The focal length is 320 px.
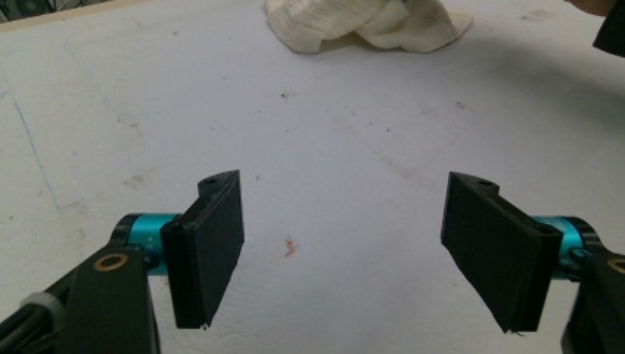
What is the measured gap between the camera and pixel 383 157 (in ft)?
0.736

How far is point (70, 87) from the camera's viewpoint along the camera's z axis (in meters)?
0.262

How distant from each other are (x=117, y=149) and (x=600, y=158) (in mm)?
347

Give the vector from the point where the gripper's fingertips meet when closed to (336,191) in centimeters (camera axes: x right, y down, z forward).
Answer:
(0.6, 0.1, 8.9)

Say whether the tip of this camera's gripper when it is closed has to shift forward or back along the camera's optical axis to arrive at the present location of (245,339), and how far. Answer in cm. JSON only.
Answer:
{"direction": "forward", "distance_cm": 3.1}

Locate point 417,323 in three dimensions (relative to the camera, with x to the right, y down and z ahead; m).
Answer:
(0.050, 0.070, 0.153)

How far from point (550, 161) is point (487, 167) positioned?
0.051 meters

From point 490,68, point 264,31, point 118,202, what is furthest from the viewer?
point 264,31

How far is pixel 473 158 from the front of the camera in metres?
0.228

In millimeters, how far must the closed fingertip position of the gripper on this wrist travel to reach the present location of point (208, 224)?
50

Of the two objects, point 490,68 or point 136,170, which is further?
point 490,68

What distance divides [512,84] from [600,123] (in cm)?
7.4

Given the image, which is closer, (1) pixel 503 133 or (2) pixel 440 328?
(2) pixel 440 328

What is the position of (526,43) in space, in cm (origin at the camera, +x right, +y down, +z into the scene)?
(23.5, -14.7, 34.9)

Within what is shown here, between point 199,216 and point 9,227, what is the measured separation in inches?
6.85

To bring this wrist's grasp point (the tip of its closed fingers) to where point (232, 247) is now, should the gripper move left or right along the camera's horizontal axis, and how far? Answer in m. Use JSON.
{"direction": "left", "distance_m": 0.033}

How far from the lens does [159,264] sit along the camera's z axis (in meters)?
0.077

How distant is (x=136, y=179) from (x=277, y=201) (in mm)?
92

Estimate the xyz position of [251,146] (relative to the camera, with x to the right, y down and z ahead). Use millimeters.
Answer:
(-43, -21, 226)

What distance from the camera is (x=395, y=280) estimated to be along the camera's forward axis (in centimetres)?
16.6

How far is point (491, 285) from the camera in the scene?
0.262ft

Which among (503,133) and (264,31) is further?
(264,31)

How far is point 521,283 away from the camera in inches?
2.78

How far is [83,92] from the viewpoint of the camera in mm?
259

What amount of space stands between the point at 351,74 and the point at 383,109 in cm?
5.6

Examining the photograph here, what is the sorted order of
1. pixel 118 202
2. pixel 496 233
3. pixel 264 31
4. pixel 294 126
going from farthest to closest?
pixel 264 31 → pixel 294 126 → pixel 118 202 → pixel 496 233

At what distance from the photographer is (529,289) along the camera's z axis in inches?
2.74
